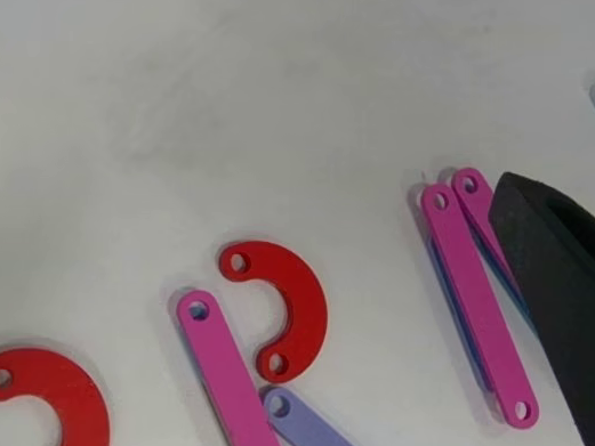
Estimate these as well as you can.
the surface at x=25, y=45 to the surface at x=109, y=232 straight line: 99 mm
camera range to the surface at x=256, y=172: 372 mm
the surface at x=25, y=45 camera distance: 336 mm
